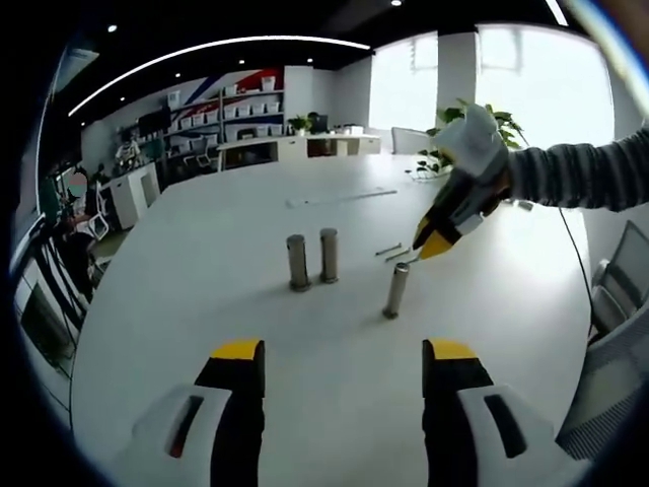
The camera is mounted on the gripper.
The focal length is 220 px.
- the pins at column 395, row 290 distance to camera: 19.3 cm.
- the point at column 459, row 85 z-depth: 178.6 cm.
- closest to lens, the point at column 284, row 200 or the point at column 276, row 362: The point at column 276, row 362.
